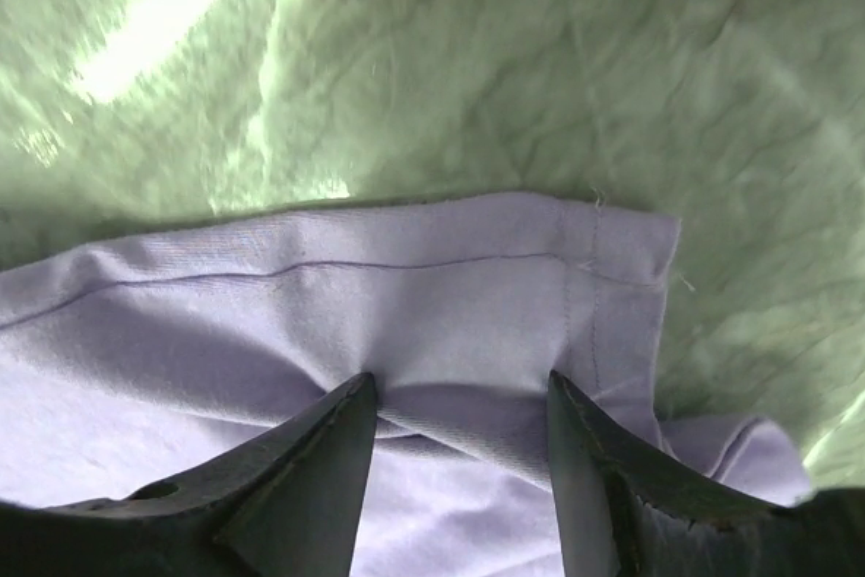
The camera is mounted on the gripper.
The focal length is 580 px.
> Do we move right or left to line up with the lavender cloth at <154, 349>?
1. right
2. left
2.
